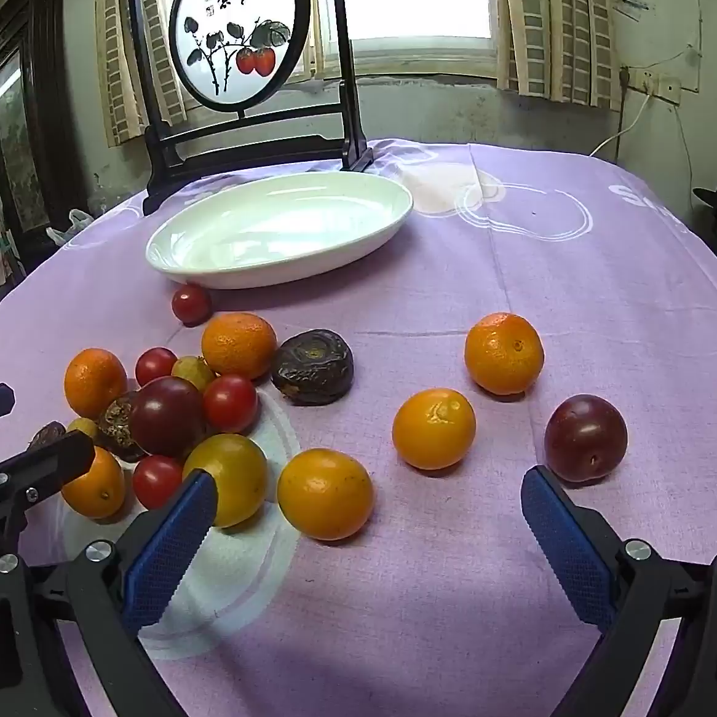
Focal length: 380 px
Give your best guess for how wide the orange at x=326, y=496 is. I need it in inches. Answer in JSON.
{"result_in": 1.5}
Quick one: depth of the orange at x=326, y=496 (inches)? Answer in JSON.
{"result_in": 5.1}
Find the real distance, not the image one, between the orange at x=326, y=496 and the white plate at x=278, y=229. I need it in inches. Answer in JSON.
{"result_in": 12.1}
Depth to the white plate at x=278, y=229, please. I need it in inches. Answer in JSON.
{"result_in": 14.2}
